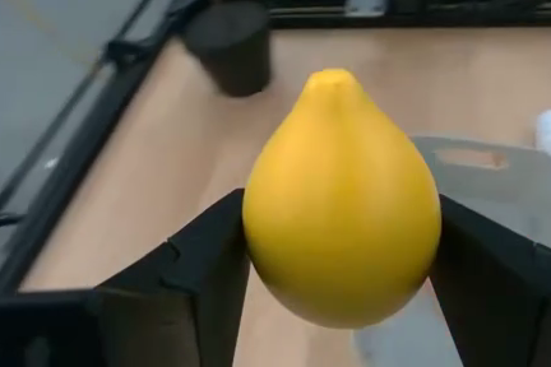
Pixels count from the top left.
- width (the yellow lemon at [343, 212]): 4.0 cm
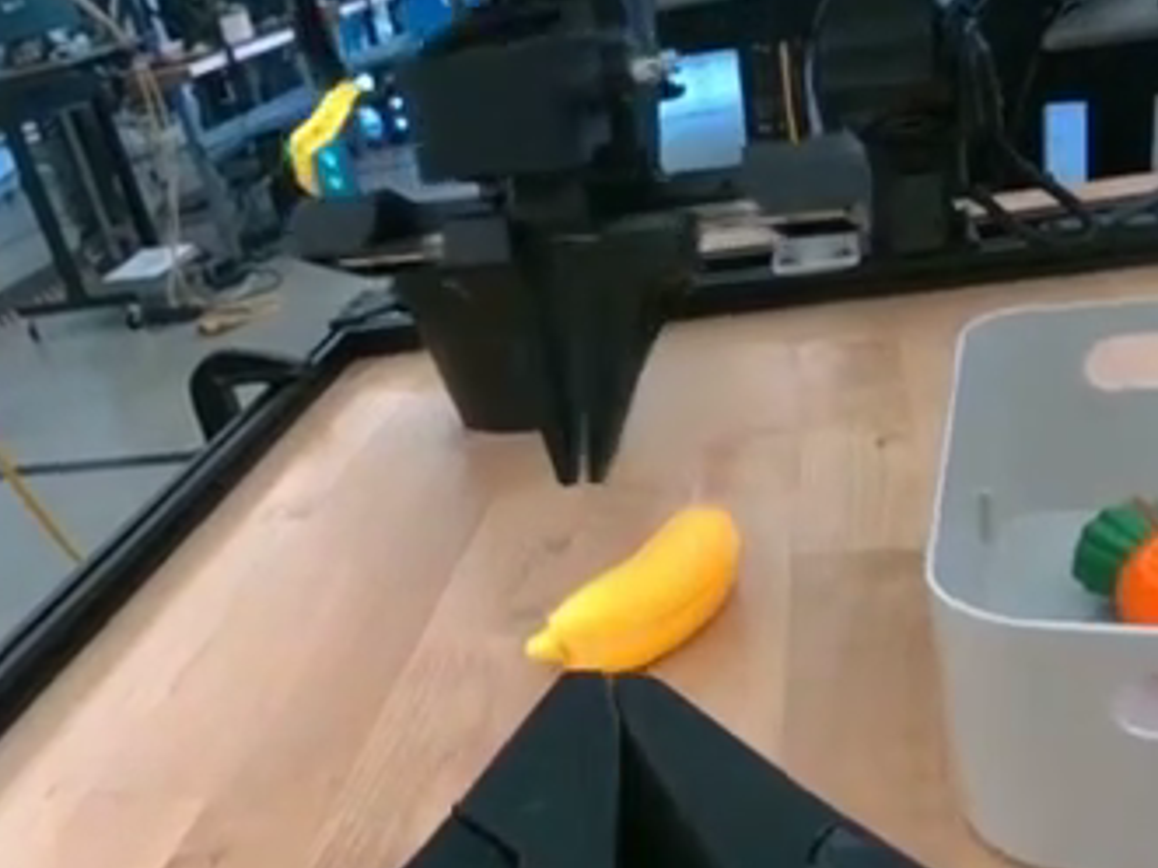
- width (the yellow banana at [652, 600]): 3.4 cm
